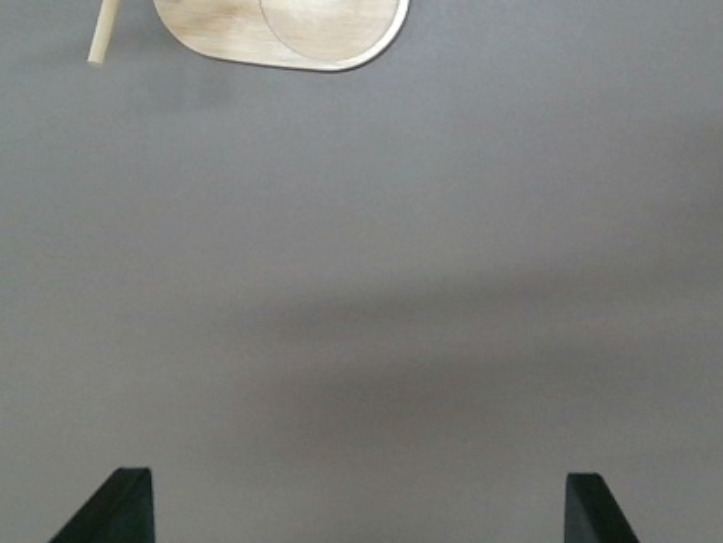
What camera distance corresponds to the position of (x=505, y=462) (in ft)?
2.13

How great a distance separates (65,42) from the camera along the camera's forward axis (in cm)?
60.9

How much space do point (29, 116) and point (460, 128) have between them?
380mm

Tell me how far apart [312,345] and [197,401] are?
0.399ft

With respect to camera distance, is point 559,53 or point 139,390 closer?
point 559,53

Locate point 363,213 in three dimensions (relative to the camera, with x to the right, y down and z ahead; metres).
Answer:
(0.002, -0.051, 0.614)

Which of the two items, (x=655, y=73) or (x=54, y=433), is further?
(x=54, y=433)

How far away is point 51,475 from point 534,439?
18.01 inches

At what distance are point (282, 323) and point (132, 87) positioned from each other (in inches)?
9.68

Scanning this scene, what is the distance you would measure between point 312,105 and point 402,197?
11.1 centimetres

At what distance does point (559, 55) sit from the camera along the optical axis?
22.42 inches

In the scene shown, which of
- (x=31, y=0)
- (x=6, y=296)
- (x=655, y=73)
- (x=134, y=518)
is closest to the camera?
(x=134, y=518)

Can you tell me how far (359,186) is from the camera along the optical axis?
610 mm

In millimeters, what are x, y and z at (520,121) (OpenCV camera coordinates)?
(136, -128, 584)

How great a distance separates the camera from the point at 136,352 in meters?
0.66

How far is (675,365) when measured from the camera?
2.020 ft

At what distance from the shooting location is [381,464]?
66.2 cm

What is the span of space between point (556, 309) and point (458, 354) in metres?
0.10

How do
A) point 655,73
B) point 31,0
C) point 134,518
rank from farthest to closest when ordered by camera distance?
point 31,0, point 655,73, point 134,518

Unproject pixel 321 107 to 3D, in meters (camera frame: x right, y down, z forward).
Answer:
(-0.034, -0.142, 0.599)

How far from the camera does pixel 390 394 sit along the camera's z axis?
0.65 meters

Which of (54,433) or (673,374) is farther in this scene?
(54,433)

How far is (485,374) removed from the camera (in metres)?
0.63
